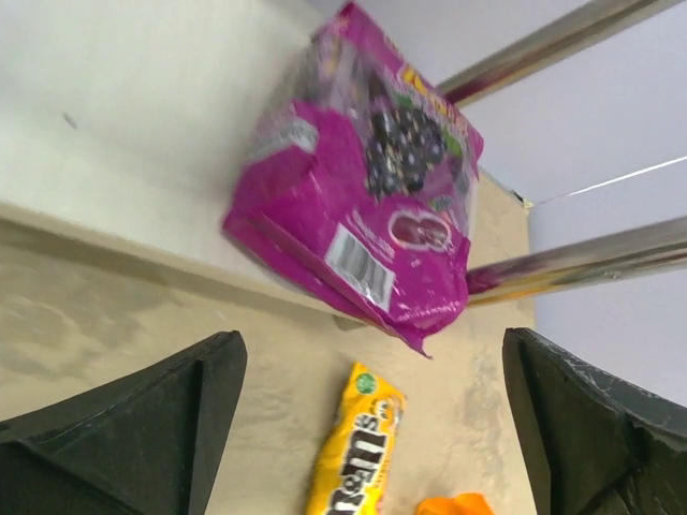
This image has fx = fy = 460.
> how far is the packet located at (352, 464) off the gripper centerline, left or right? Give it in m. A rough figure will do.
Around 0.02 meters left.
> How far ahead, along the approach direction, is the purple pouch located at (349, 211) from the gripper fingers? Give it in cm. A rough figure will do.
Approximately 9 centimeters.
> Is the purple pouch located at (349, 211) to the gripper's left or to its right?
I'm going with left.
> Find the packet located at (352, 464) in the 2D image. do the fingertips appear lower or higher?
In the 2D image, the fingertips appear higher than the packet located at (352, 464).
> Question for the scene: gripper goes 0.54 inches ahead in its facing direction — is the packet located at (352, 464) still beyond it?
yes
